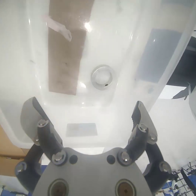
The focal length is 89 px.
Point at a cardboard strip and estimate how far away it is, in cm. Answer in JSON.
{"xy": [64, 61], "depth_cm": 17.0}
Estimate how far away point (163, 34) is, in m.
0.15
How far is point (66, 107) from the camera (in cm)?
23.0
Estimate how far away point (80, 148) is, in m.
0.34
